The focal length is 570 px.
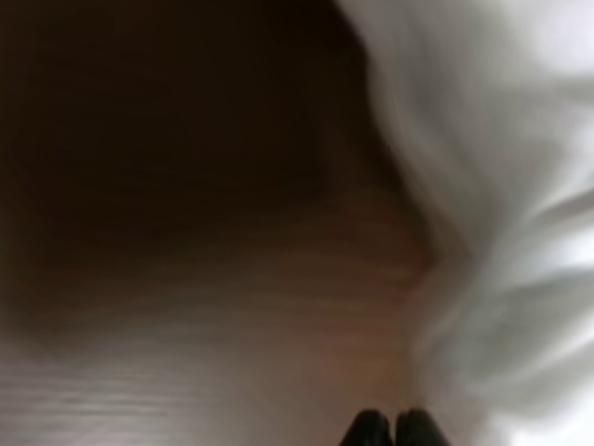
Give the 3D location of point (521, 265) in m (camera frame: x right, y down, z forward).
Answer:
(0.063, 0.012, 0.150)

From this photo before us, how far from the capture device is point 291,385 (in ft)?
0.46

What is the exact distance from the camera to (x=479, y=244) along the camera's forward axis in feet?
0.48

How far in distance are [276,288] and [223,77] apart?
48 millimetres

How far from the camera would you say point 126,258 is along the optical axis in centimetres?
12.5

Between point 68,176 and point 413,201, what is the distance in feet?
0.25

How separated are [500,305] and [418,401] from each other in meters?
0.04

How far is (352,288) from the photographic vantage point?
0.459ft

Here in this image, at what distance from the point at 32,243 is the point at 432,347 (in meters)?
0.10

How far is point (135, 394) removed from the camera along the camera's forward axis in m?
0.13

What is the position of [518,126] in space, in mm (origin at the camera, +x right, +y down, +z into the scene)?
(59, -26, 143)

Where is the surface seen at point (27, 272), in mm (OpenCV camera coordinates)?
(-52, 10, 121)

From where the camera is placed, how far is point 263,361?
136 mm

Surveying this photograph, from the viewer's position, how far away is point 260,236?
0.13m

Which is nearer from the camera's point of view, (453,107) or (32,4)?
(32,4)

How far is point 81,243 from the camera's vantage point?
122 millimetres

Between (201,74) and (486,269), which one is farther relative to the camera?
(486,269)

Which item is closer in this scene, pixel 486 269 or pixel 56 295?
pixel 56 295

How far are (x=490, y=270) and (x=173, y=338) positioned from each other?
0.08 m

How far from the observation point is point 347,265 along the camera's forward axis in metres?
0.14
